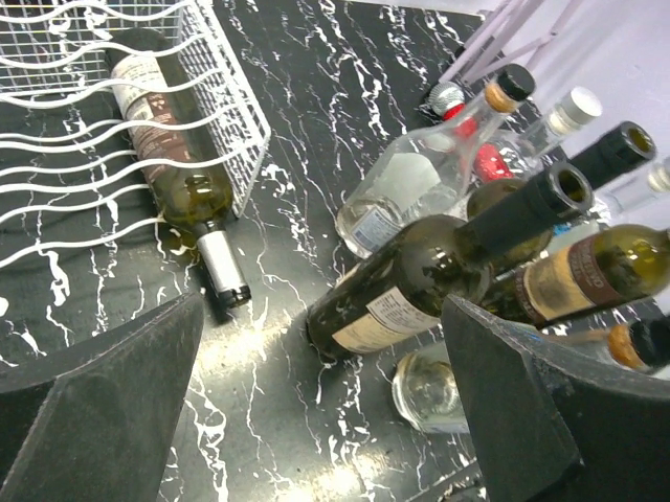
1. In a Ken Burns effect going from the wine bottle near (384, 302) to the black cap near (515, 78), does the view drift right or left?
1: left 2: right
2
2. With the photo rotated by one half turn, is the black cap near (515, 78) to the left or right of the wine bottle near (384, 302)?
1: left 2: right
1
